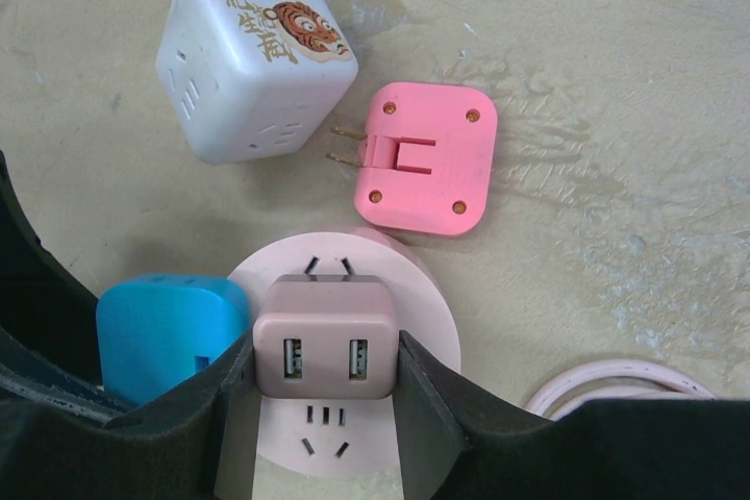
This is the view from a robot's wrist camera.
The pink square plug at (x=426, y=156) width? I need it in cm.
5.7 cm
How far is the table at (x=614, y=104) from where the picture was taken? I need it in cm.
19.6 cm
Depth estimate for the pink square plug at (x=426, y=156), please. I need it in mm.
193 mm
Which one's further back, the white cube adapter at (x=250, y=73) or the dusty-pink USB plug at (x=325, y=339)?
the white cube adapter
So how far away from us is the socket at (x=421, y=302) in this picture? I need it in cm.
16.4 cm
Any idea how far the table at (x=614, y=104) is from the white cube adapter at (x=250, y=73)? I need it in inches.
6.2 in
